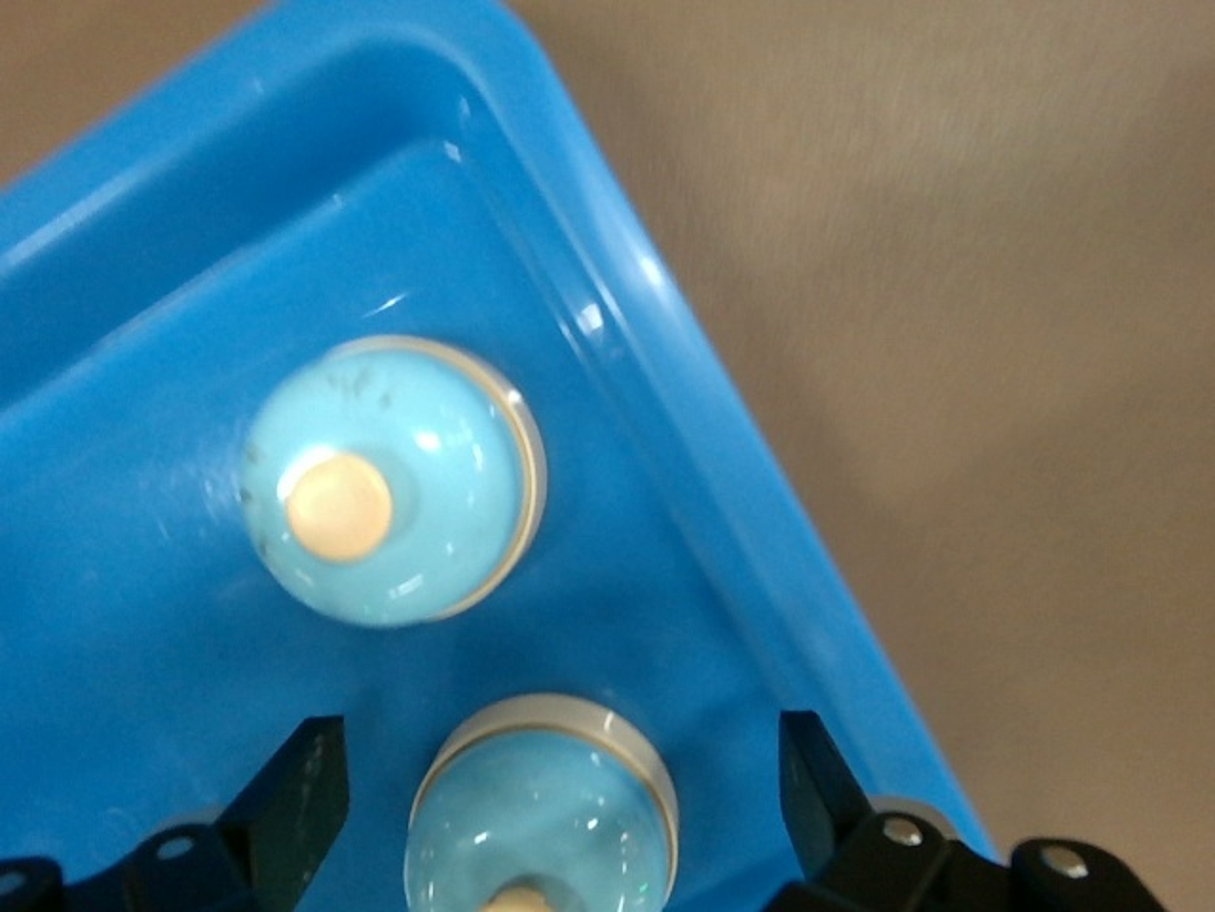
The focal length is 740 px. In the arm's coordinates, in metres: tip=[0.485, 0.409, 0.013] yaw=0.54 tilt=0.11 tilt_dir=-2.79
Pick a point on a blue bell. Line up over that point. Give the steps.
Blue bell: pixel (543, 808)
Where the gripper would land: (563, 726)
Gap right in the image ≈ -0.002 m
Gap up in the image ≈ -0.011 m
Image right, in the arm's axes = (cos(yaw), sin(yaw)) = (cos(0.54), sin(0.54)) = (0.858, 0.514)
Image up, in the arm's axes = (-sin(yaw), cos(yaw)) = (-0.514, 0.858)
Move = gap right × image right + gap up × image up = -0.002 × (0.858, 0.514) + (-0.011) × (-0.514, 0.858) = (0.004, -0.010) m
Target = tip + move = (0.485, 0.409) + (0.004, -0.010) = (0.489, 0.399) m
Distance to move = √(0.004² + (-0.010)²) = 0.011 m
Already lined up (within 0.02 m)? 0.011 < 0.02, so yes
